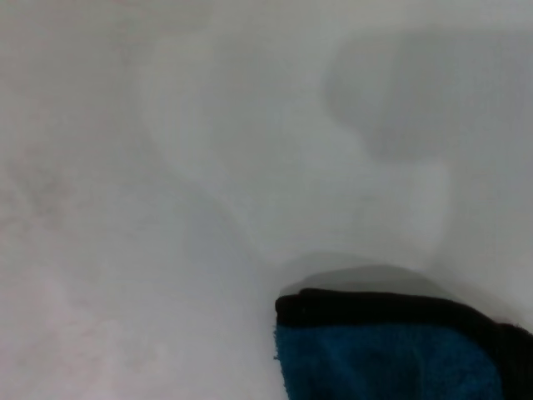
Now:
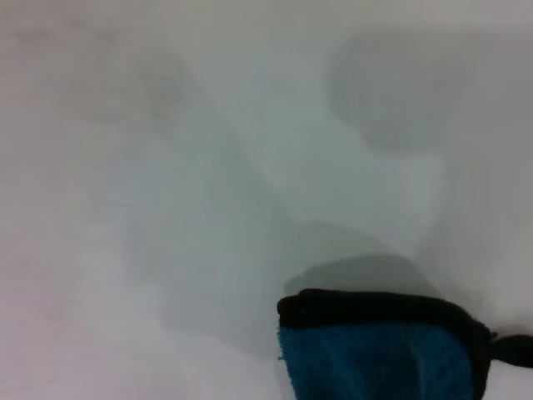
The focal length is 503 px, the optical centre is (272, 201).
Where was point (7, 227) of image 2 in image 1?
out of view
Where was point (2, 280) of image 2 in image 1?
out of view
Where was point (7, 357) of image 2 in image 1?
out of view
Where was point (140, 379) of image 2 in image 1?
out of view
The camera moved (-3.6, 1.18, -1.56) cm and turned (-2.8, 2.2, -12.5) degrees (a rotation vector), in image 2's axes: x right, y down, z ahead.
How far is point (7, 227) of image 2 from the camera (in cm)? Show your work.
Same point in image 1: out of view, so can't triangulate
Depth: about 21.7 cm
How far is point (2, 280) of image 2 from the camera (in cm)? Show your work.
Same point in image 1: out of view, so can't triangulate
Depth: about 21.9 cm
